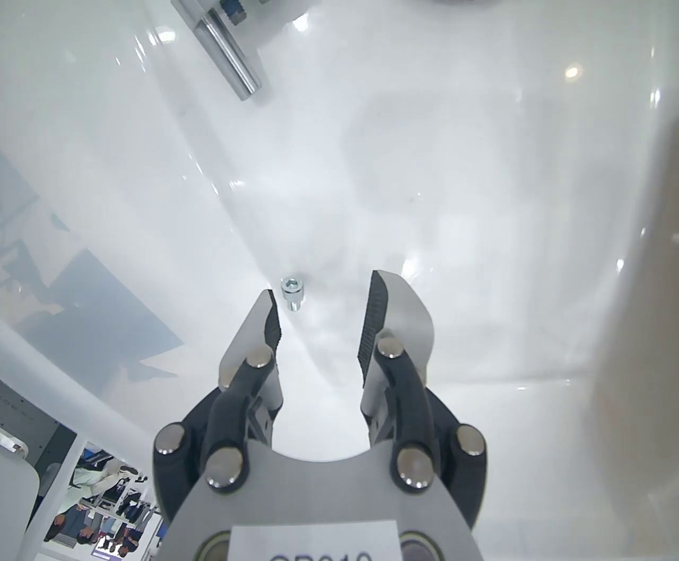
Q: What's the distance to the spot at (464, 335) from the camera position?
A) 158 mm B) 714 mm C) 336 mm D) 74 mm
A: A) 158 mm
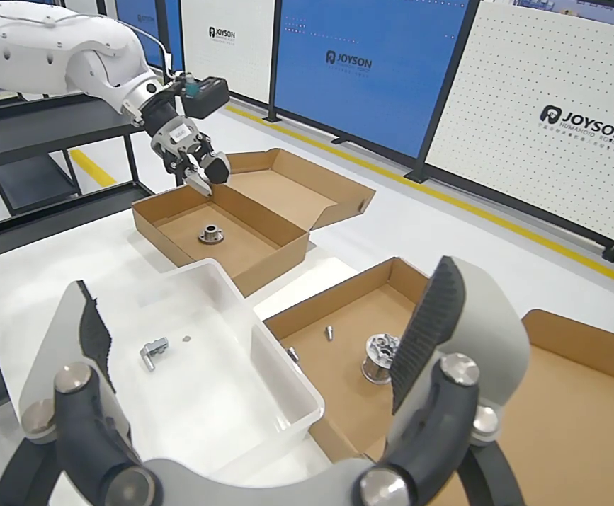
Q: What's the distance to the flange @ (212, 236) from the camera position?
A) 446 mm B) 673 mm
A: B) 673 mm
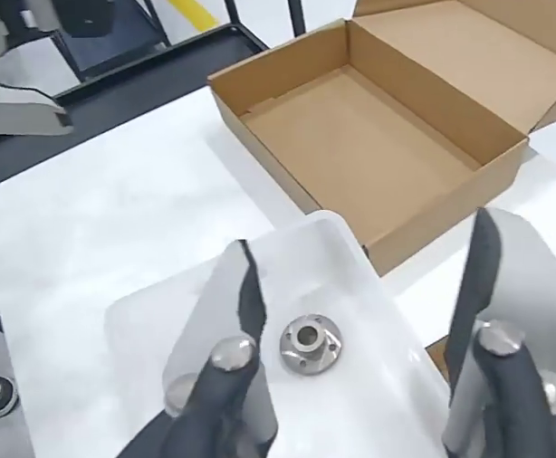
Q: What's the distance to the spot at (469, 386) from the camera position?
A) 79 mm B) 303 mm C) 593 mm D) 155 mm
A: A) 79 mm
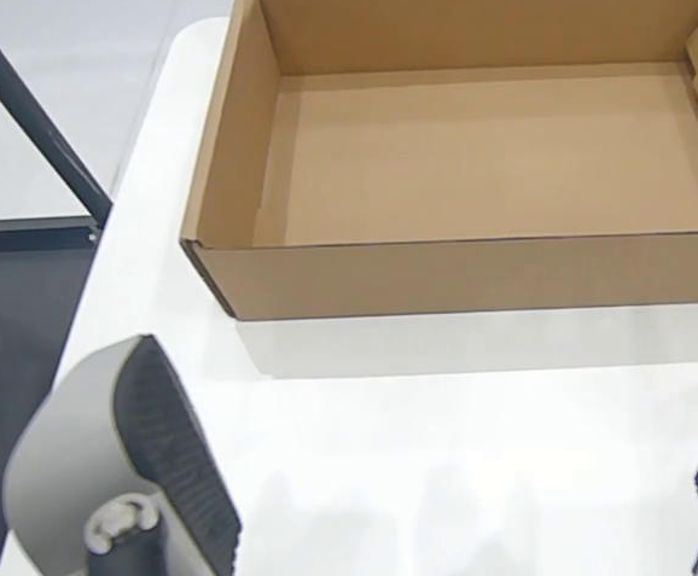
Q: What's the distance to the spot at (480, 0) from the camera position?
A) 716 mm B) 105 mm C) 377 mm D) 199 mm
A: C) 377 mm
